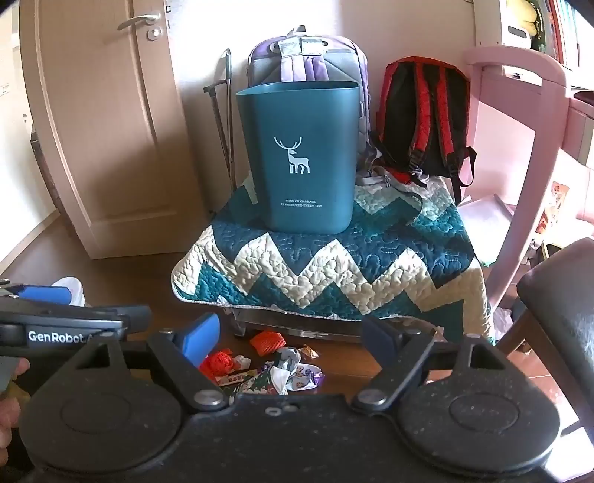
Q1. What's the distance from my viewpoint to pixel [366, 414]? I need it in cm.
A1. Approximately 5.2 centimetres.

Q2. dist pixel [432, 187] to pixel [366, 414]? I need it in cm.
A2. Approximately 75.6 centimetres.

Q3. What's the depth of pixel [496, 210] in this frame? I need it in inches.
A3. Approximately 28.2 inches.

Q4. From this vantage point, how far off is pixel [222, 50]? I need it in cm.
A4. Approximately 71.7 centimetres.

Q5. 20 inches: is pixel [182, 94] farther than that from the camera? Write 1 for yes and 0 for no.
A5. 1

